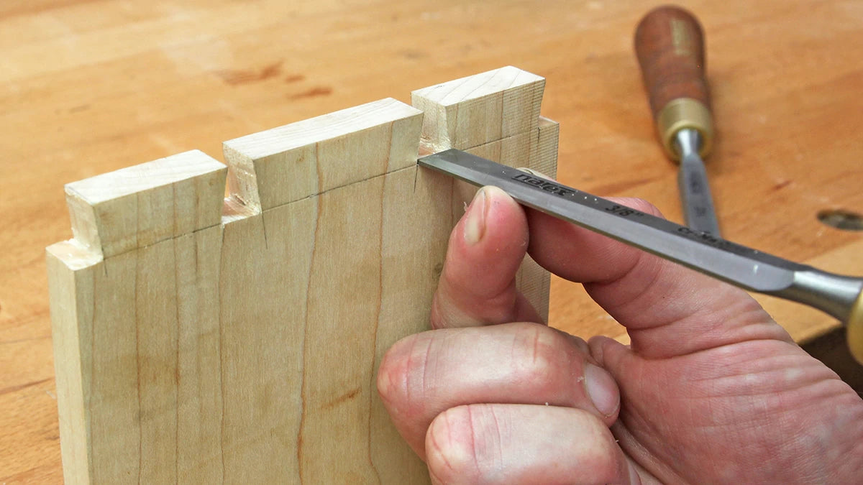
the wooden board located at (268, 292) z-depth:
360 millimetres.
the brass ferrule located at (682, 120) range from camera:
588 millimetres.
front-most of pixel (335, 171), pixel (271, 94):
Pixel (335, 171).
